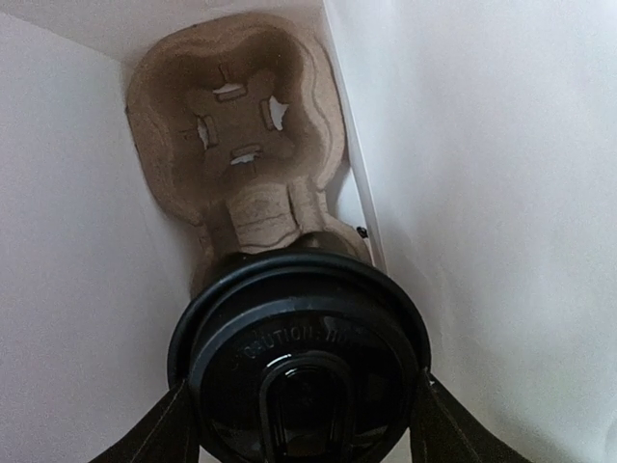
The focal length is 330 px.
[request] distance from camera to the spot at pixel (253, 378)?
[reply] 8.6 cm
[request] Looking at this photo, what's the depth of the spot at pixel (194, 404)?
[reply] 8.6 cm
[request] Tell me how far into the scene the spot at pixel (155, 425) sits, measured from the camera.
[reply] 6.5 cm
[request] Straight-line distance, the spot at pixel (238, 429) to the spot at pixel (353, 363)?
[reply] 4.2 cm
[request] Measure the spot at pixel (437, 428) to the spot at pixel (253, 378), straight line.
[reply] 5.2 cm
